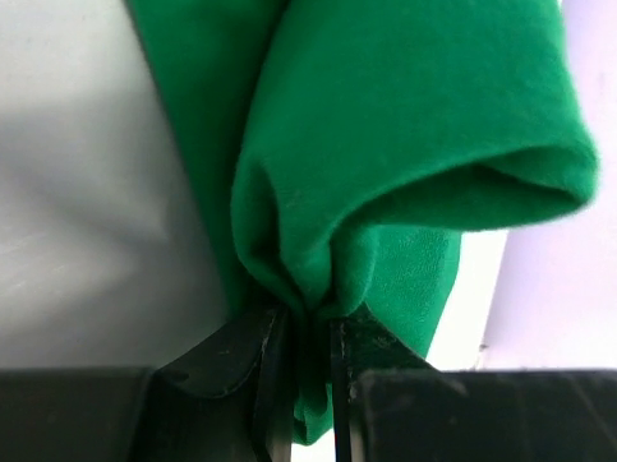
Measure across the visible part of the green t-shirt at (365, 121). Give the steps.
Actual span: about 8.5 cm
Edges: (192, 180), (564, 54)
Apparent span = sqrt((564 - 192)^2 + (180 - 54)^2) = 393 px
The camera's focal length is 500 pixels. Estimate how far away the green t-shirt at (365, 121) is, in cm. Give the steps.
Distance from the camera = focal length * actual span / apparent span = 500 * 8.5 / 393 = 10.8 cm
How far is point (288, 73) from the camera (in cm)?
11.2
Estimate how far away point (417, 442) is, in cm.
3.1
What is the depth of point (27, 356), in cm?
9.0
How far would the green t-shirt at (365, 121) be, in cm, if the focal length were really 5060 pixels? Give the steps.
Distance from the camera = focal length * actual span / apparent span = 5060 * 8.5 / 393 = 109.4 cm
